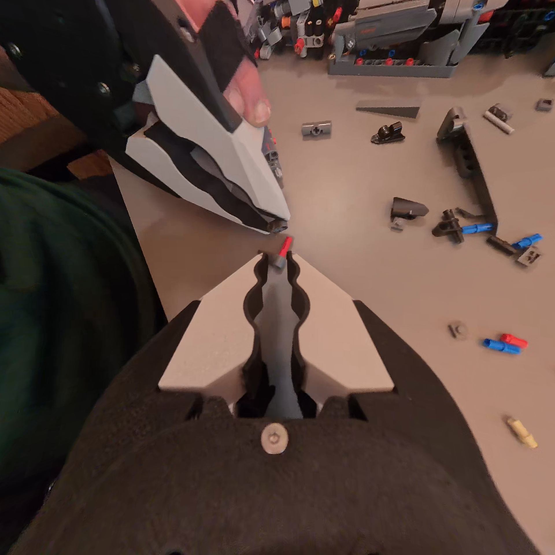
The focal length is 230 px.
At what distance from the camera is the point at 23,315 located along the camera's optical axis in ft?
0.424

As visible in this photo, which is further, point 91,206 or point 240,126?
point 91,206

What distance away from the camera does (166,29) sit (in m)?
0.090

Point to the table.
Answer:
(345, 285)

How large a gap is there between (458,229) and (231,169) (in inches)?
5.71

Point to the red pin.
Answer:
[285,245]

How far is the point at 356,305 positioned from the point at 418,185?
13.1cm

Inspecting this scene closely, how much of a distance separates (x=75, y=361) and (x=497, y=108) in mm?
334

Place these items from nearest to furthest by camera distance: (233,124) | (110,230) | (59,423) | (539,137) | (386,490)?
(386,490), (233,124), (59,423), (539,137), (110,230)

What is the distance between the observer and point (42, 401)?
0.129 meters

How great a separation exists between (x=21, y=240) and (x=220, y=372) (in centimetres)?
17.3

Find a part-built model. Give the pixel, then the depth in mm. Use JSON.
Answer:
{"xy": [390, 45], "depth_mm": 196}

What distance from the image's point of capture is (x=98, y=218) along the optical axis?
0.733ft

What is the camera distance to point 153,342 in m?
0.075

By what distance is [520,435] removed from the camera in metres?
0.117

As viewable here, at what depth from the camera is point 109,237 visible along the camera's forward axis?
0.216m

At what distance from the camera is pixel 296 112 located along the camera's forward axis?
21.2 cm

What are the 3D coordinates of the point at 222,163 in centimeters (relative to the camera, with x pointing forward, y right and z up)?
(13.0, -3.1, 6.4)

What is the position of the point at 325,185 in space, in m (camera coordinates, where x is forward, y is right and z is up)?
(0.185, 0.038, 0.074)

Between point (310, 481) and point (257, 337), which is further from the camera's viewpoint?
point (257, 337)
